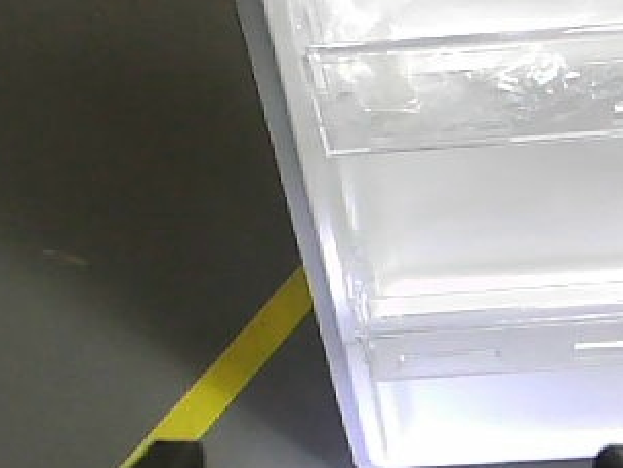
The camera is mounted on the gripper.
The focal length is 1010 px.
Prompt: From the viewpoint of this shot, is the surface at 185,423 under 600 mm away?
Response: No.

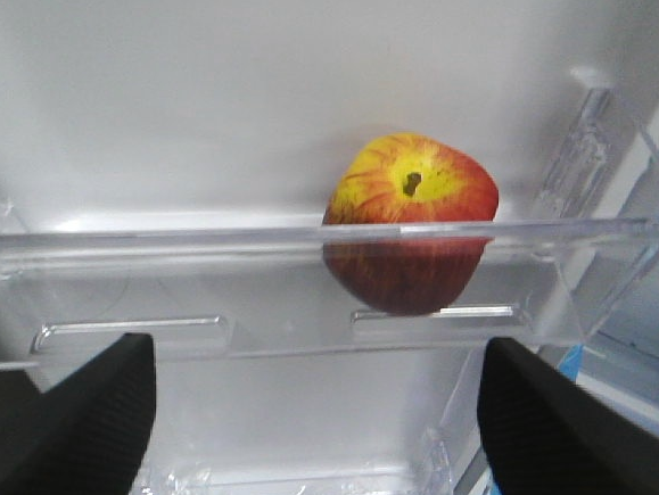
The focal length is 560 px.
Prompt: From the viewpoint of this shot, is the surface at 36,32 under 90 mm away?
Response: No.

